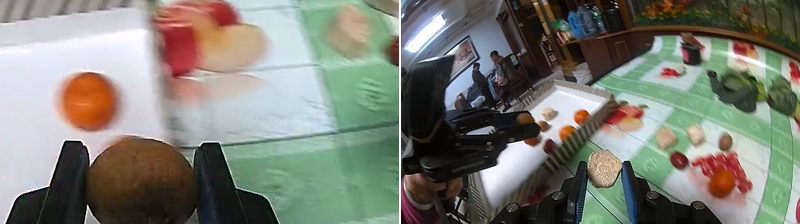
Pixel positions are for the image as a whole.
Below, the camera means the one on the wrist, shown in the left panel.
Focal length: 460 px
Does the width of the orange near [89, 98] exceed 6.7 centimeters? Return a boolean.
False

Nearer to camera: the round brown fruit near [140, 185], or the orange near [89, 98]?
Going with the round brown fruit.

